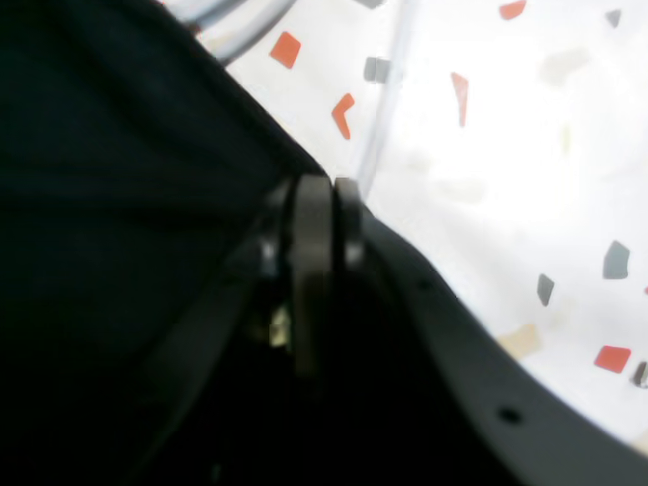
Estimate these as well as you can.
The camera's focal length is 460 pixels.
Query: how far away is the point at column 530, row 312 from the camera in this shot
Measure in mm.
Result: Approximately 121 mm.
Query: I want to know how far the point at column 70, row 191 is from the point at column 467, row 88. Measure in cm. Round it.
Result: It's about 11 cm.
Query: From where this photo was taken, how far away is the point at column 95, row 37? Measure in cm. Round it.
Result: Around 12 cm.
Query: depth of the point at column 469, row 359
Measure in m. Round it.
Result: Close to 0.07 m.
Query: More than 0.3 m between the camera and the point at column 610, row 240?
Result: No
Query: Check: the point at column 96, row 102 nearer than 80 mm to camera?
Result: No
